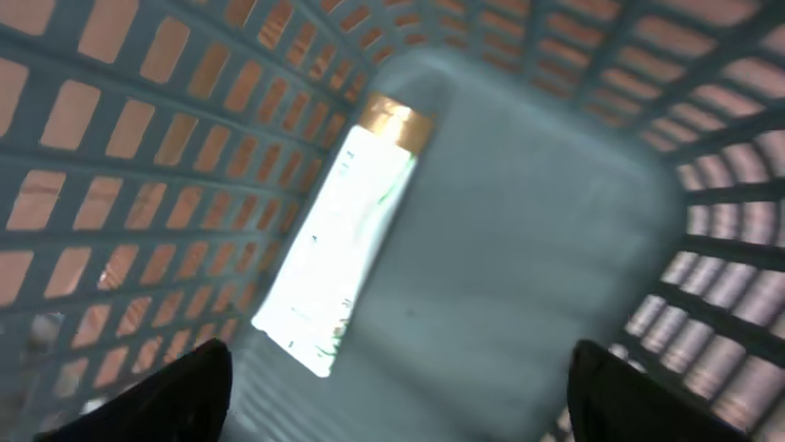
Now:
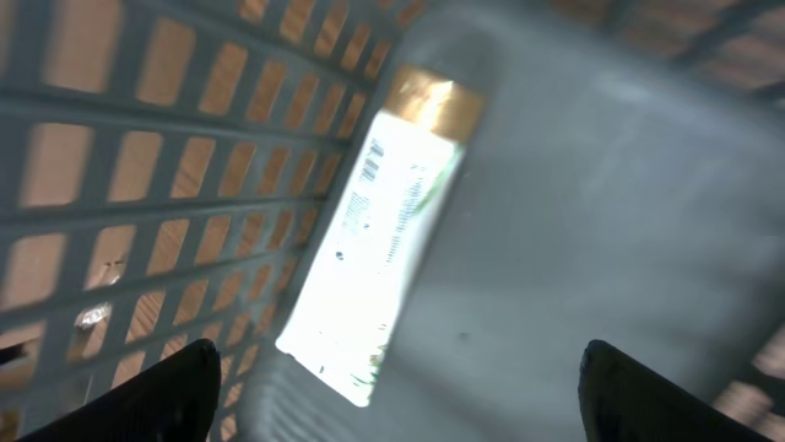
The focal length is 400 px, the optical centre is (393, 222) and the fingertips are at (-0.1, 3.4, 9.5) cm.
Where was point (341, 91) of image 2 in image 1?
[325, 109]
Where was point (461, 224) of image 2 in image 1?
[414, 218]
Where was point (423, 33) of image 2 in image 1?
[392, 71]
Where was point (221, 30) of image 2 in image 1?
[248, 52]
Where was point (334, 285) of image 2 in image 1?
[307, 264]
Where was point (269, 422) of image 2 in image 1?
[238, 397]
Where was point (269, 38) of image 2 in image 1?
[278, 62]
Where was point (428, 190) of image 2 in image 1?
[389, 187]
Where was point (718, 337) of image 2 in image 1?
[599, 311]
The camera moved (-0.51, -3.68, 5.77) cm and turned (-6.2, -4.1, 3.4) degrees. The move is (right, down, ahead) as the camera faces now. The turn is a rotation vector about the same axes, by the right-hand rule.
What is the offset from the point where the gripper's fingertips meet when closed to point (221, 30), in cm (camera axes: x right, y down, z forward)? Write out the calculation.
Match in image 1: (248, 52)
Lens distortion: small
Corrected for the turn = (248, 52) rotated by (6.2, 4.1, -3.4) degrees = (262, 12)
Shift in x = 262 - 221 = 41 px
Pixels from centre = 262 - 393 = -131 px
Depth = (focal length * move right - pixels from centre * move ahead) / shift = (400 * (-0.51) - (-131) * 5.77) / 41 = (-204 - (-755.87)) / 41 = 551.87 / 41 = 13.5 cm
Right of the camera ~ -5.9 cm
Down from the camera ~ -6.6 cm
From the fingertips = (right, down, depth) - fingertips = (-5.9, -6.6, 13.5) - (-0.1, 3.4, 9.5) = (-5.8, -10.0, 4.0) cm
Between the fingers? no
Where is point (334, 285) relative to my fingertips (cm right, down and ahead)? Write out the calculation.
Match in image 1: (307, 264)
Lens distortion: small
Corrected for the turn = (307, 264) rotated by (6.2, 4.1, -3.4) degrees = (338, 224)
Shift in y = 224 - 285 = -61 px
Pixels from centre = 224 - 222 = 2 px
Depth = (focal length * move down - pixels from centre * move ahead) / shift = (400 * (-3.68) - 2 * 5.77) / (-61) = (-1472 - 11.54) / (-61) = -1483.54 / (-61) = 24.3 cm
Right of the camera = (x - centre x) * depth / focal length = (334 - 393) * 24.3 / 400 = -3.6 cm
Down from the camera = (y - centre y) * depth / focal length = (285 - 222) * 24.3 / 400 = 3.8 cm
From the fingertips = (right, down, depth) - fingertips = (-3.6, 3.8, 24.3) - (-0.1, 3.4, 9.5) = (-3.5, 0.4, 14.8) cm
Between the fingers? no
